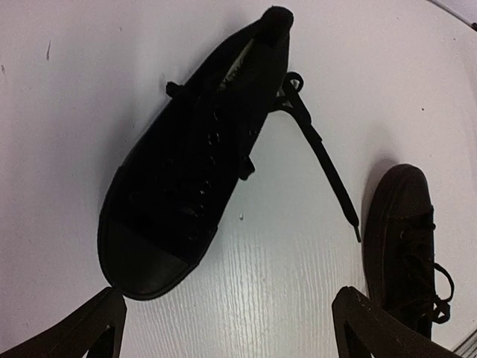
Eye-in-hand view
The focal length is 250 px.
The central shoe at x=171, y=189 closer than 5 cm to the fingertips? Return a boolean.
false
